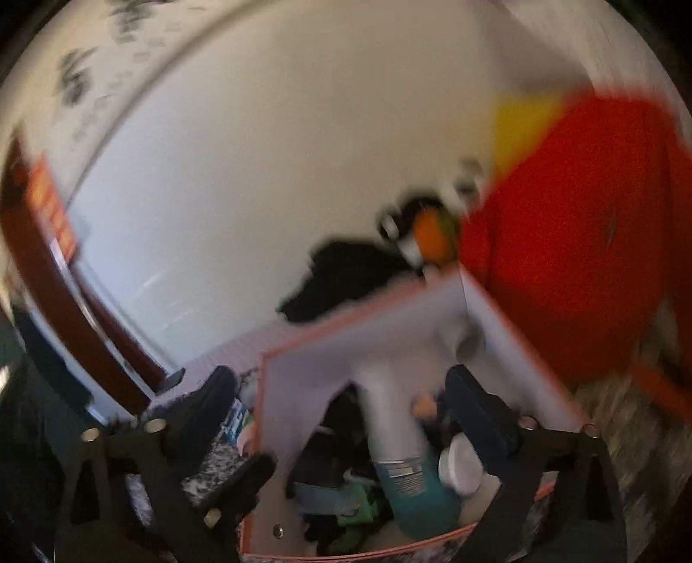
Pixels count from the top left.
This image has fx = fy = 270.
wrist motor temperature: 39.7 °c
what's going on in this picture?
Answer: a dark gripper is held over an open box of assorted items, with a big red fabric-like thing and some soft-looking black items behind it by a pale wall.
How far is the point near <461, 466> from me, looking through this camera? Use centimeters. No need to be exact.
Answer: 20 cm.
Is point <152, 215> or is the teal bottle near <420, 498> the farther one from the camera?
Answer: Point <152, 215>.
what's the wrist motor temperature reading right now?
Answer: 39.7 °c
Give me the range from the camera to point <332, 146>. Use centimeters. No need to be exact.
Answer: 58 cm.
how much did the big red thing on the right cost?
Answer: can't tell from the photo
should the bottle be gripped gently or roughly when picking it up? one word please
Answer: gently
